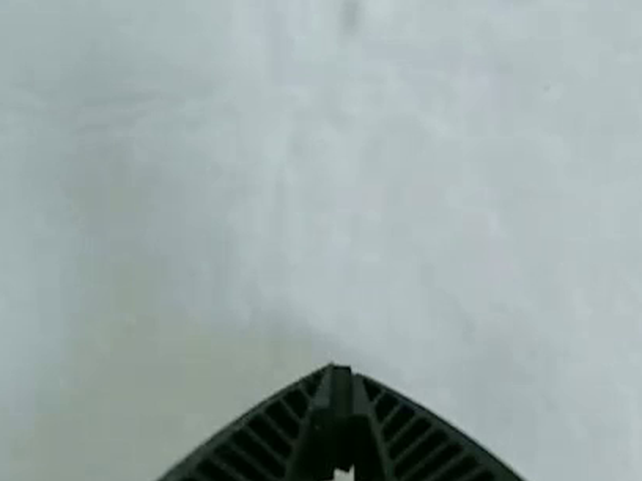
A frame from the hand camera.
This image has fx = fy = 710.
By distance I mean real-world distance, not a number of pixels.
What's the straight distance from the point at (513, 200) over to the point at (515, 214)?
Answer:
around 3 millimeters
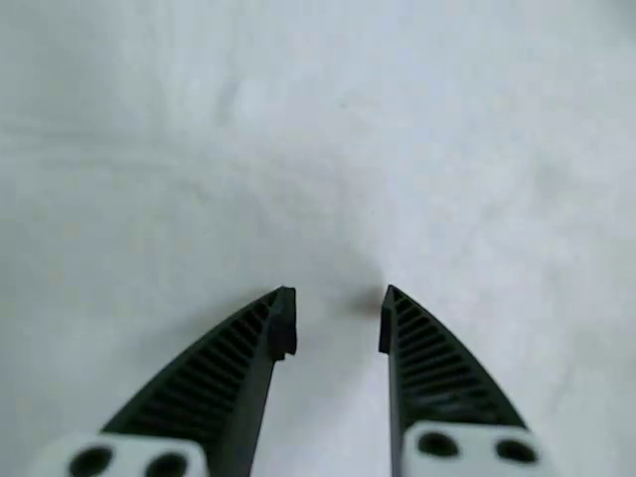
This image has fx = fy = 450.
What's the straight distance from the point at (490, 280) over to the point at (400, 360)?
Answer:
around 45 millimeters
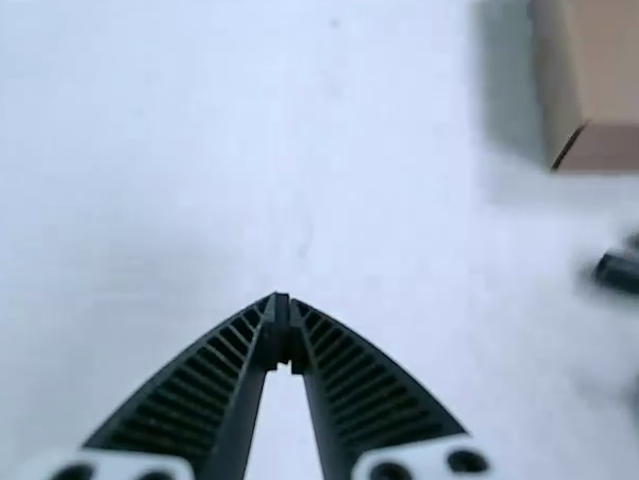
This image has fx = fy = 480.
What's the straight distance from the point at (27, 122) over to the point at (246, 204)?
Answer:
around 176 millimeters
